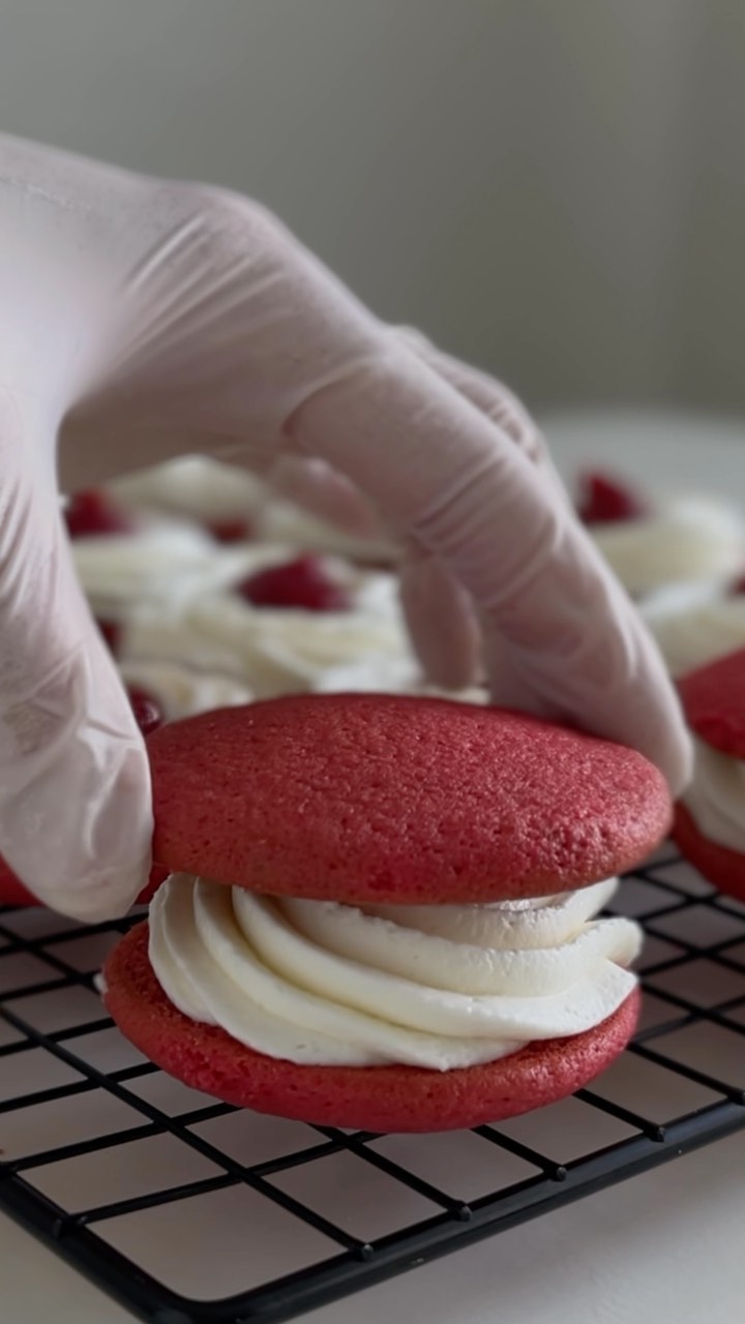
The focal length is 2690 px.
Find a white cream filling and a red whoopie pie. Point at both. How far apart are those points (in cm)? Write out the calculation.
White cream filling: pixel (389, 973), depth ≈ 36.6 cm
Red whoopie pie: pixel (386, 849), depth ≈ 35.3 cm
Difference across the image ≈ 1.8 cm
Depth difference = 36.6 - 35.3 = 1.3 cm
Distance = √(difference across the image² + depth difference²) = √(1.8² + 1.3²) = 2.2 cm
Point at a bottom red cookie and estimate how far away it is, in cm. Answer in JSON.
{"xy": [350, 1086], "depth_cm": 35.8}
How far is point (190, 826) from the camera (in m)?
0.36
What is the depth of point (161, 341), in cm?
39.9
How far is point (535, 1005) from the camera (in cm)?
37.0
